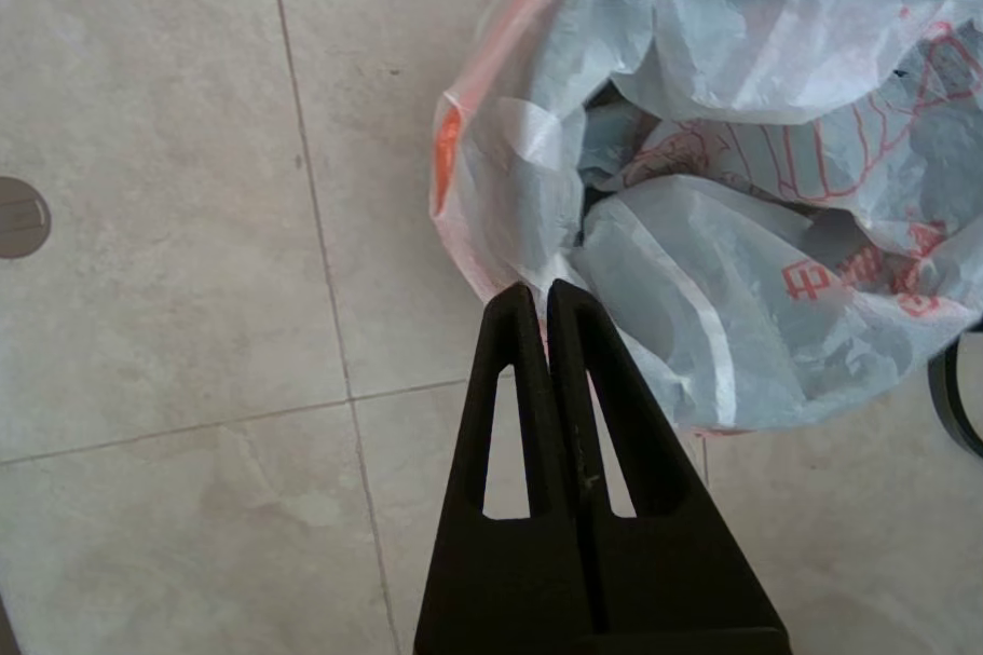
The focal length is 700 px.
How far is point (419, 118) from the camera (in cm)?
55.4
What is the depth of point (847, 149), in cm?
34.7
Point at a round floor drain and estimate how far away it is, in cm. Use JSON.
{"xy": [4, 218], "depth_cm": 51.6}
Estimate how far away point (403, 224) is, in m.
0.566
